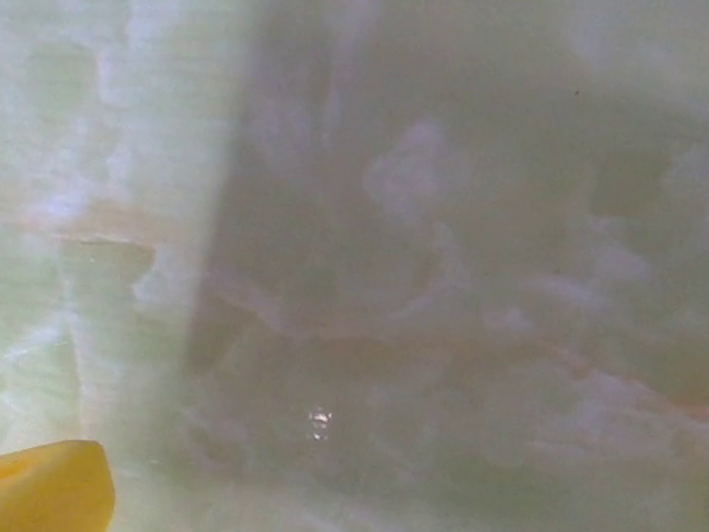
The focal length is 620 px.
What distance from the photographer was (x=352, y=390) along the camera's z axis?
0.320ft

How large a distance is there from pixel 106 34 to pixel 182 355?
50mm

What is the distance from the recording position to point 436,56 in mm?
85

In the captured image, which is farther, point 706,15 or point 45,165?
point 45,165

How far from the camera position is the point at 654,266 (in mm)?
85

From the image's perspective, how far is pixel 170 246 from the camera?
9.9cm

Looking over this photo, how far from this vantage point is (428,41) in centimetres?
8.5

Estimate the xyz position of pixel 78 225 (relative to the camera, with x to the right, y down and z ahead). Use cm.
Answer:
(-4.3, -0.6, 10.1)

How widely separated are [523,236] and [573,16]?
0.031 m

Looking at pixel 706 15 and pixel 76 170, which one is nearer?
pixel 706 15

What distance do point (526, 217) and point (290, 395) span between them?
1.79 inches

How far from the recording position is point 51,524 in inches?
3.37

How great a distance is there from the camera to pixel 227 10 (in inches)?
3.53

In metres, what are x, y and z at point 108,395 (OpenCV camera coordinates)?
(-0.040, 0.021, 0.106)

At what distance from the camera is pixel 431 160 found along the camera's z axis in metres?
0.088

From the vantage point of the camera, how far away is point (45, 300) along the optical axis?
0.343 feet

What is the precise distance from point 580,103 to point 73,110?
7.5 centimetres

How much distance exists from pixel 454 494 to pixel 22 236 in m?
0.080

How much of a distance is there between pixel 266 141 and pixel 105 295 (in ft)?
0.119

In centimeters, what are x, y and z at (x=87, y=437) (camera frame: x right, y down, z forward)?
(-4.4, 2.8, 10.8)
